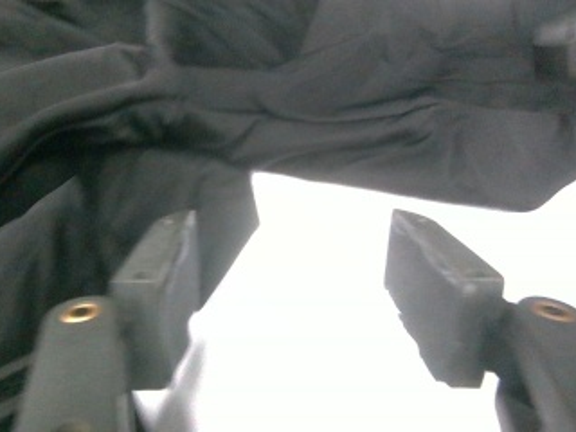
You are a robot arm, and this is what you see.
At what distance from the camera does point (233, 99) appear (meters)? 0.157
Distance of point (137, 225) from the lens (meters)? 0.116
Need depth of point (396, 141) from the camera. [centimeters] 17.4
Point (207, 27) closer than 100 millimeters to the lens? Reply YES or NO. NO.
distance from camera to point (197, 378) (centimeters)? 11.2
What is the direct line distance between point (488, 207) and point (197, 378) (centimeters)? 13.1
